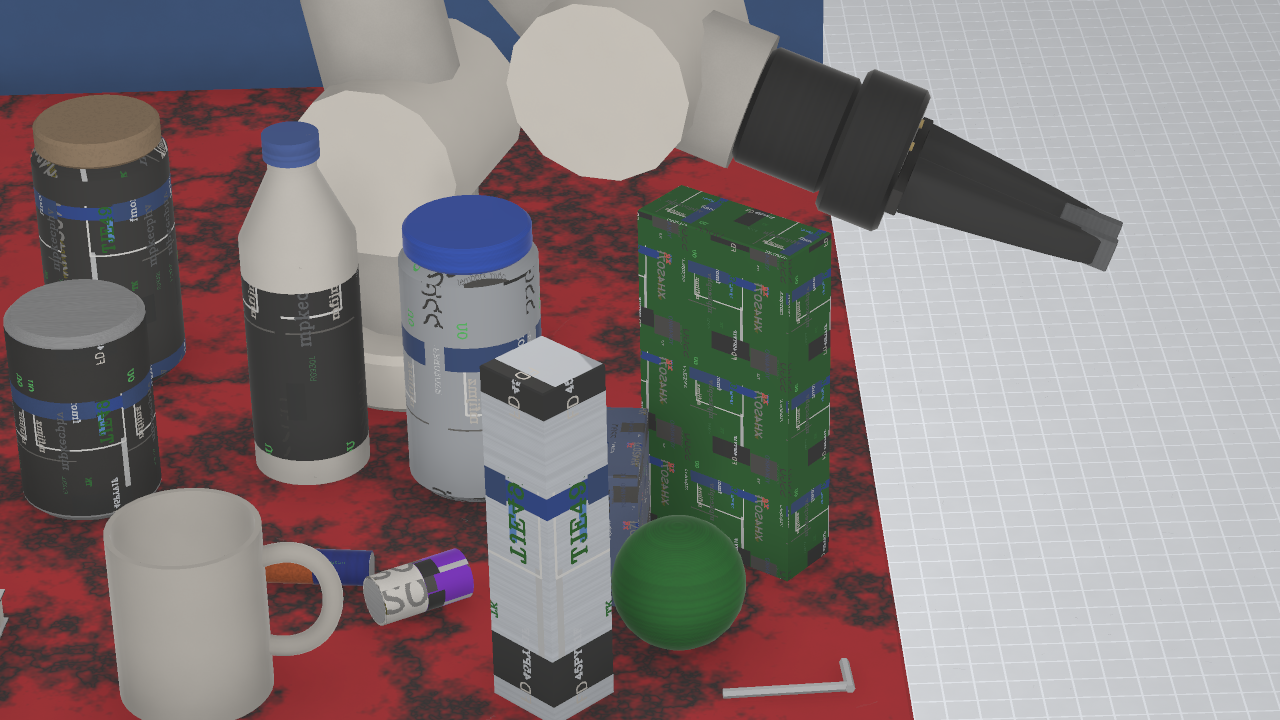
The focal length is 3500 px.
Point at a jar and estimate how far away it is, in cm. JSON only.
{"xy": [461, 327], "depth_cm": 181.1}
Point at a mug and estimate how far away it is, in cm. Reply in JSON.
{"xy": [201, 604], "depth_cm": 165.4}
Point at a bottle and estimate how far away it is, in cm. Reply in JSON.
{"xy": [303, 318], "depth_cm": 183.8}
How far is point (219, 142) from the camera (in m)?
2.275
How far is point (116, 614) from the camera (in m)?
1.676
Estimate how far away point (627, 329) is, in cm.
203.7
